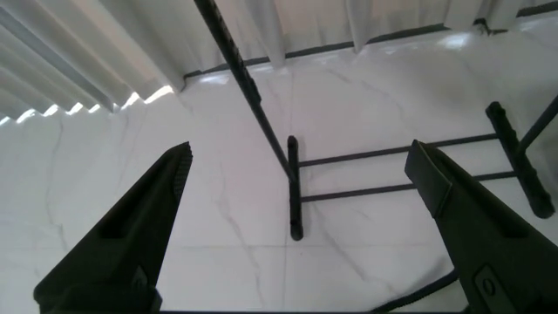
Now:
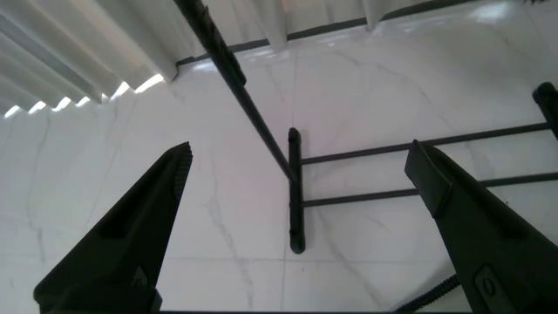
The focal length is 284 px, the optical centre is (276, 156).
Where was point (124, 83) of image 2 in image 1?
[134, 93]
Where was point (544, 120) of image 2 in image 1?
[494, 132]
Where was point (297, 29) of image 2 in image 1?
[294, 49]
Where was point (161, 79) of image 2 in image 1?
[170, 90]
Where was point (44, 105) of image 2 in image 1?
[57, 108]
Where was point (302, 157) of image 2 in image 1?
[300, 160]
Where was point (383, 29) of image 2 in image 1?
[367, 51]
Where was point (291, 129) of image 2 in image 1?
[290, 137]
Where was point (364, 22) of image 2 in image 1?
[352, 45]
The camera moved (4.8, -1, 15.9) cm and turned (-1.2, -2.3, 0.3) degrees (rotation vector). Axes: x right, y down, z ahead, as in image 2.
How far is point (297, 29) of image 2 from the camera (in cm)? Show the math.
Same point in image 1: (294, 49)
Lens distortion: small
Corrected for the turn = (294, 49) rotated by (1.2, 2.3, -0.3) degrees = (305, 42)
Disparity in y = 42 - 29 = 13 px
Pixels from centre = 42 - 156 = -114 px
Depth = (focal length × move down - pixels from centre × move ahead) / disparity = (284 × (-1) - (-114) × 15.9) / 13 = (-284 - (-1812.6)) / 13 = 1528.6 / 13 = 117.6 cm
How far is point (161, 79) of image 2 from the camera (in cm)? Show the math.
Same point in image 1: (170, 90)
Lens distortion: small
Corrected for the turn = (170, 90) rotated by (1.2, 2.3, -0.3) degrees = (182, 85)
Disparity in x = 182 - 161 = 21 px
Pixels from centre = 182 - 276 = -94 px
Depth = (focal length × move right - pixels from centre × move ahead) / disparity = (284 × 4.8 - (-94) × 15.9) / 21 = (1363.2 - (-1494.6)) / 21 = 2857.8 / 21 = 136.1 cm
